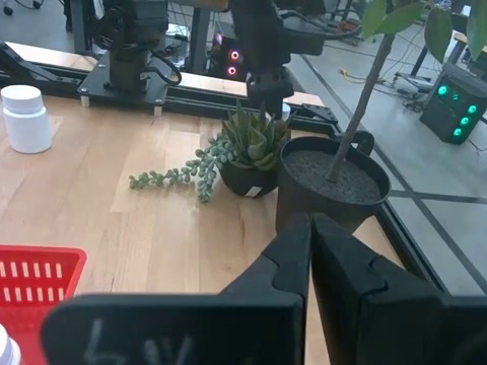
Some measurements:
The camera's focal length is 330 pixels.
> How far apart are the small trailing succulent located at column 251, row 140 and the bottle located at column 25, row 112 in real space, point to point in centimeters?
Looks like 25.4 centimeters.
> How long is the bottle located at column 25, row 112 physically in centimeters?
around 7.6 centimeters
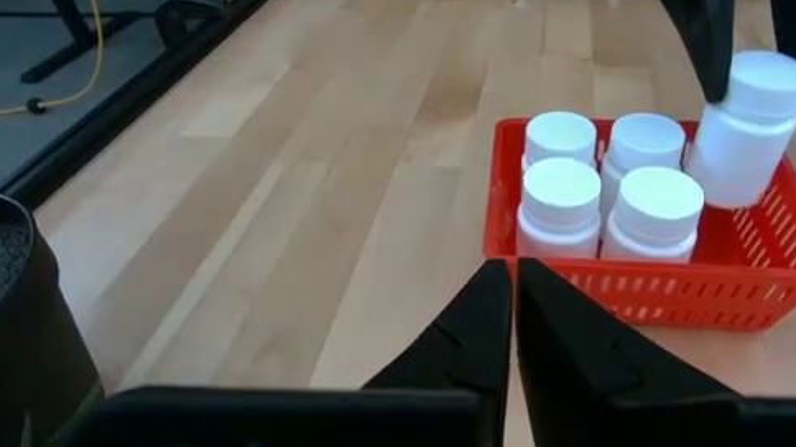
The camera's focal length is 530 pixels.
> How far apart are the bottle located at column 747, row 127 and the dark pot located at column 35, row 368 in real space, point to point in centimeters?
Looks like 30.7 centimeters.
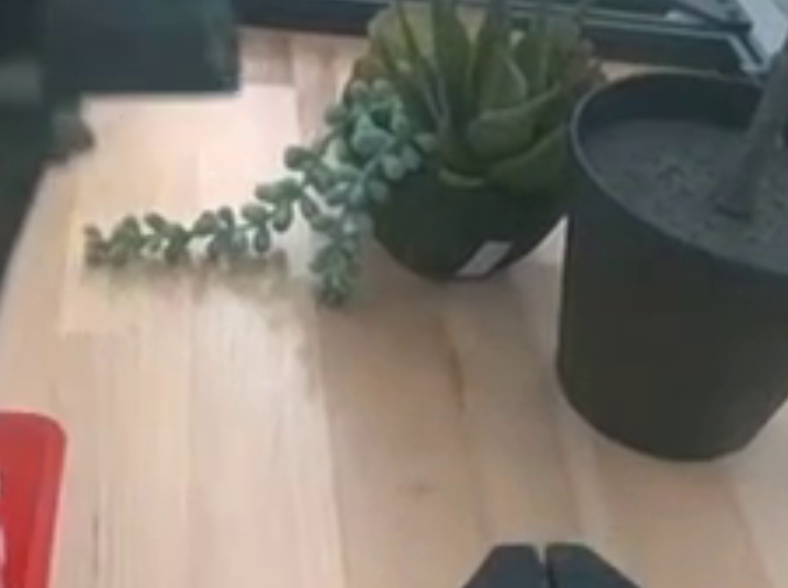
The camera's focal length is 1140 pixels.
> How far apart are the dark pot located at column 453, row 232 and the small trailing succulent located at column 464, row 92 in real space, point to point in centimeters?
Looks like 5.4 centimeters.
